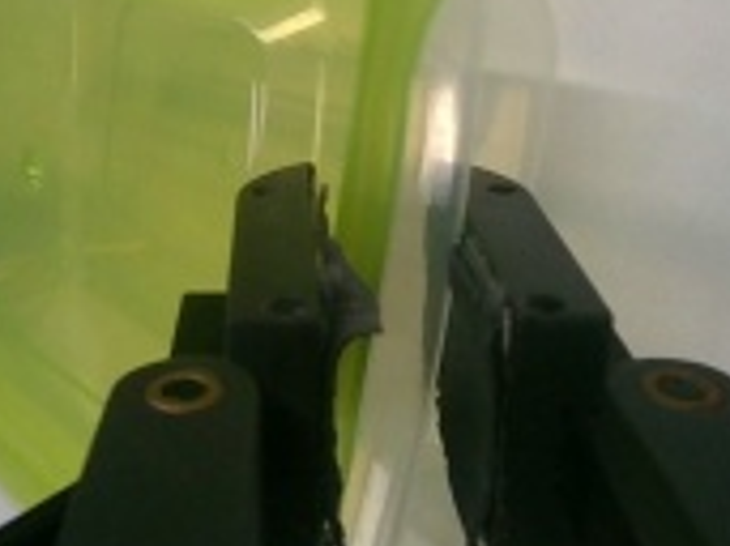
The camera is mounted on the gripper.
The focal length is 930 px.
For point column 719, row 364 versus point column 437, row 539, the deeper object is point column 437, row 539.
Comparing point column 578, row 360 and point column 727, row 202, the more distant object is point column 727, row 202.
In this image, the depth of point column 633, row 211 is roughly 145 mm.
In this image, the depth of point column 74, row 2 is roughly 167 mm.
In this image, the depth of point column 697, row 2 is roughly 146 mm.
